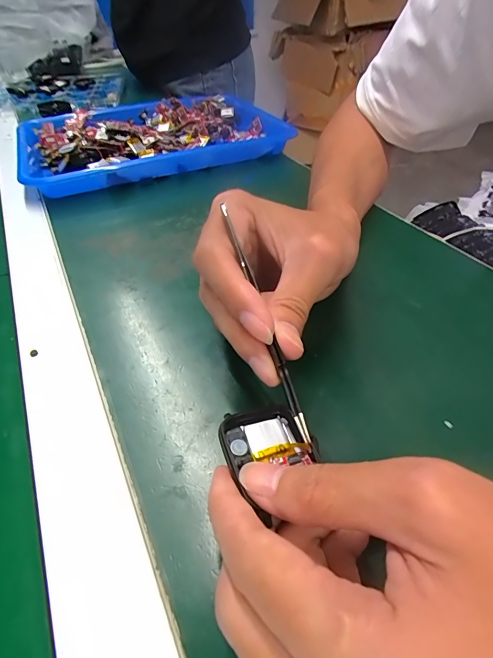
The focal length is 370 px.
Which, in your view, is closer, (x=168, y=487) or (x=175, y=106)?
(x=168, y=487)

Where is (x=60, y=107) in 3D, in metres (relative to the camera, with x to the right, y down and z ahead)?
(-0.287, -0.343, 0.574)

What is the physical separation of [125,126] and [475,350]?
50.1 cm

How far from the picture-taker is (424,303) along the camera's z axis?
0.874 feet

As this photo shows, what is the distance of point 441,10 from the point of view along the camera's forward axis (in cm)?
25.8

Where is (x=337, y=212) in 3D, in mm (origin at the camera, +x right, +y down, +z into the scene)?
(58, -75, 239)

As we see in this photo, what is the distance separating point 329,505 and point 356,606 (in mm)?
32

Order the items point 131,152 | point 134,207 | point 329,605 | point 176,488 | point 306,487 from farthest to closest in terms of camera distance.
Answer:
point 131,152
point 134,207
point 176,488
point 306,487
point 329,605

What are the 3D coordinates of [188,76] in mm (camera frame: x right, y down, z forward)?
(-110, -484, 711)

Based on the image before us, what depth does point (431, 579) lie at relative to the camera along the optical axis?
0.302ft

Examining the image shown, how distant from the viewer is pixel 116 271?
0.999 ft

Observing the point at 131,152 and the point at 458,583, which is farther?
the point at 131,152

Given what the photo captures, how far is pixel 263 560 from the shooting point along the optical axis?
10.4 centimetres

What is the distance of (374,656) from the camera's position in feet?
0.25

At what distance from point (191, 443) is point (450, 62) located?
318mm

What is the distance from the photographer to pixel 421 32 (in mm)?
277

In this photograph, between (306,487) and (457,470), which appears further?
(306,487)

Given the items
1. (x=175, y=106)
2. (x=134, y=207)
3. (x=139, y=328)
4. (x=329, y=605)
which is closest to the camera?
(x=329, y=605)

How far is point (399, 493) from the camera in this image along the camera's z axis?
10.5 cm

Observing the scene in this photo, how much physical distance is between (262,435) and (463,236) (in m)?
0.83

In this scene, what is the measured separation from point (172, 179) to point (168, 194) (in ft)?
0.13

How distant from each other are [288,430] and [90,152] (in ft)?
1.42

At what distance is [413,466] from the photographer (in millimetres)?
109
